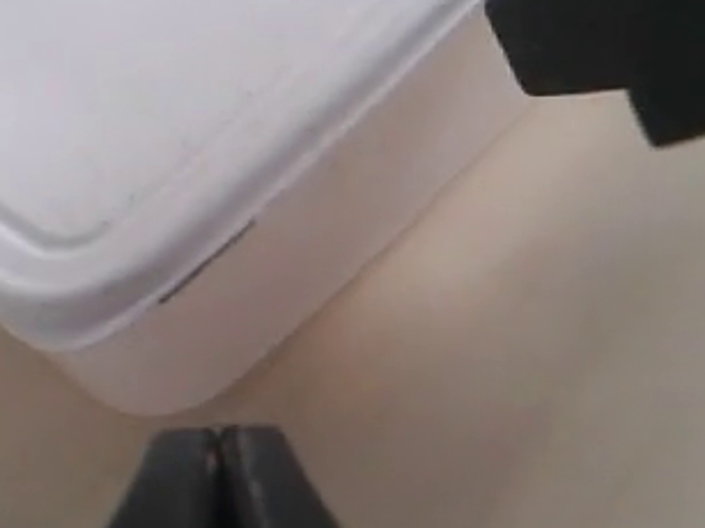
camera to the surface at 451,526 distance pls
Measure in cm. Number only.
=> 22.4
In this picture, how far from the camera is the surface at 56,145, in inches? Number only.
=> 8.1
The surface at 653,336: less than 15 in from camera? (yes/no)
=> Yes.
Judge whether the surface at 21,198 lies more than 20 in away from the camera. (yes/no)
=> No.
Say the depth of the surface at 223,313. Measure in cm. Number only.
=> 22.1
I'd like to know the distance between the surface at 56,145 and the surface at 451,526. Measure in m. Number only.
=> 0.105
